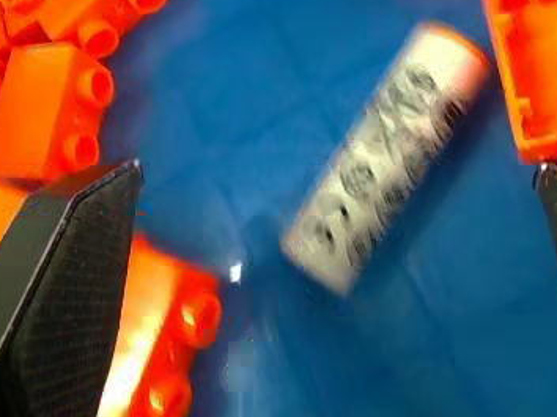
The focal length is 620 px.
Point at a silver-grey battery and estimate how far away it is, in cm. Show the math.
Location: (436, 76)
Endpoints: (309, 274), (462, 37)
Apparent span = √((462 - 309)² + (274 - 37)²) = 282 px
True span ≈ 5.0 cm
Depth = focal length · true span / apparent span = 620 · 5.0 / 282 = 11.0 cm
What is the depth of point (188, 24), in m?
0.152
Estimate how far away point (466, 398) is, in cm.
9.8
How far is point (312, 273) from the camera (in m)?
0.115
